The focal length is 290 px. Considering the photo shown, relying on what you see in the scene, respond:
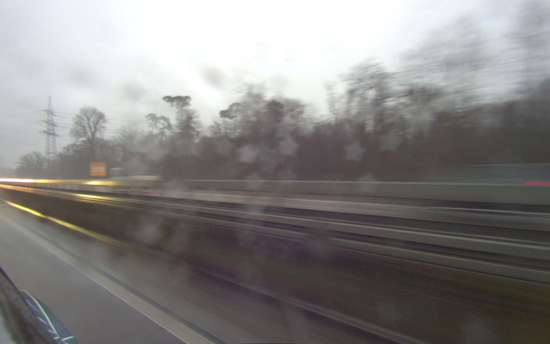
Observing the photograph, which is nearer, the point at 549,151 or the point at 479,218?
the point at 479,218

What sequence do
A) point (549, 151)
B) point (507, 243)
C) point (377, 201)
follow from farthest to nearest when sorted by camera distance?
point (549, 151), point (377, 201), point (507, 243)

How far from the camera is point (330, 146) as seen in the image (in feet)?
12.9

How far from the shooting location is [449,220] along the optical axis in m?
3.35

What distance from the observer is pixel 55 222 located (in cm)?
967

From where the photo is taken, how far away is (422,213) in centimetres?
319

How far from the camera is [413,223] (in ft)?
11.4

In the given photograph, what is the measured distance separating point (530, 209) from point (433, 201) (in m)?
0.82

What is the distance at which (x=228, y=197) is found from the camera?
539cm

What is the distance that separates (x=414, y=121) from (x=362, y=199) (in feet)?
190

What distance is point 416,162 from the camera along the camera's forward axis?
10.7ft

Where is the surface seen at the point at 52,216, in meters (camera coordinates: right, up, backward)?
(-7.49, -1.53, -9.82)

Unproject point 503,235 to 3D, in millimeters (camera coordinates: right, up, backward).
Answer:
(2391, -643, -2934)

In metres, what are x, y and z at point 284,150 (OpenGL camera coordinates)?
(0.22, 0.31, -4.41)

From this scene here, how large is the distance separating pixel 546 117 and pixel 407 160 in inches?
1215

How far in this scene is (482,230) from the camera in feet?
10.8

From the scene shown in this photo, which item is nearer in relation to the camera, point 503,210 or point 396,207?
point 503,210

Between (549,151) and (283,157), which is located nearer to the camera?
(283,157)

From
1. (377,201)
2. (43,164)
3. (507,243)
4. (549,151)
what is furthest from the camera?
(549,151)

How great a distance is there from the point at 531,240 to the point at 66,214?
12.2m

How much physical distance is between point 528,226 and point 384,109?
111 ft

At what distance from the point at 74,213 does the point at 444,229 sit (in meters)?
11.1

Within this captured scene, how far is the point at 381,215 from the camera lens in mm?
4021
